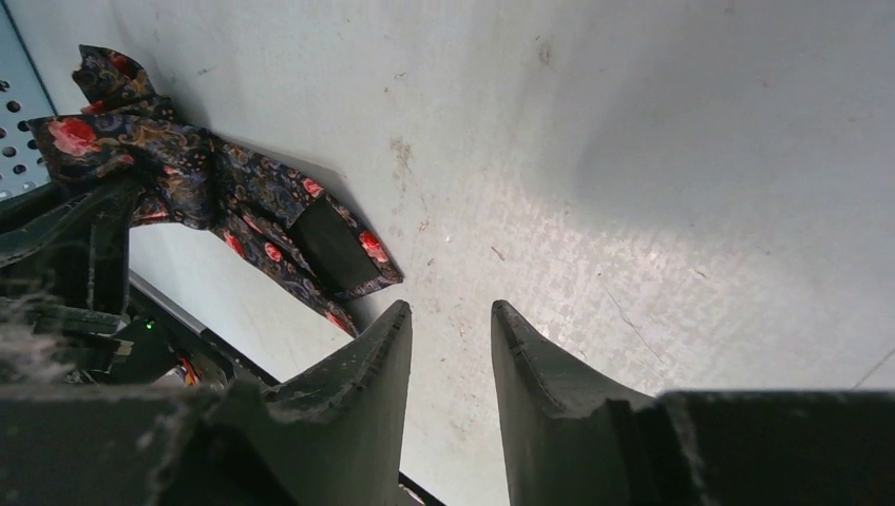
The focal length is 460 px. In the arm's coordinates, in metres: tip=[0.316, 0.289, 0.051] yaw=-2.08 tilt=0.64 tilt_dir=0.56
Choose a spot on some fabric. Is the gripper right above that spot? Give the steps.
Fabric: pixel (219, 189)
Where the gripper would land: (508, 248)
Error right in the picture: about -0.182 m
Error up in the picture: about -0.016 m (as if seen from straight overhead; perspective puts the point's pixel above the landing spot)
Picture right, in the arm's axes = (cos(yaw), sin(yaw)) = (cos(-2.08), sin(-2.08)) = (-0.487, -0.873)
Picture up, in the arm's axes = (-sin(yaw), cos(yaw)) = (0.873, -0.487)
Move = error right * picture right + error up * picture up = -0.182 * (-0.487, -0.873) + (-0.016) * (0.873, -0.487) = (0.075, 0.167) m
New position = tip + move = (0.316, 0.289) + (0.075, 0.167) = (0.391, 0.456) m
Distance to move = sqrt(0.075^2 + 0.167^2) = 0.183 m
Lined up (within 0.02 m)? 0.183 >= 0.02, so no
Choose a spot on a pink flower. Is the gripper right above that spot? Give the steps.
Pink flower: pixel (73, 134)
Where the gripper would land: (508, 248)
Error right in the picture: about -0.205 m
Error up in the picture: about 0.027 m
Picture right, in the arm's axes = (cos(yaw), sin(yaw)) = (cos(-2.08), sin(-2.08)) = (-0.487, -0.873)
Picture up, in the arm's axes = (-sin(yaw), cos(yaw)) = (0.873, -0.487)
Move = error right * picture right + error up * picture up = -0.205 * (-0.487, -0.873) + 0.027 * (0.873, -0.487) = (0.123, 0.166) m
New position = tip + move = (0.316, 0.289) + (0.123, 0.166) = (0.439, 0.455) m
Distance to move = sqrt(0.123^2 + 0.166^2) = 0.207 m
Lined up (within 0.02 m)? 0.207 >= 0.02, so no
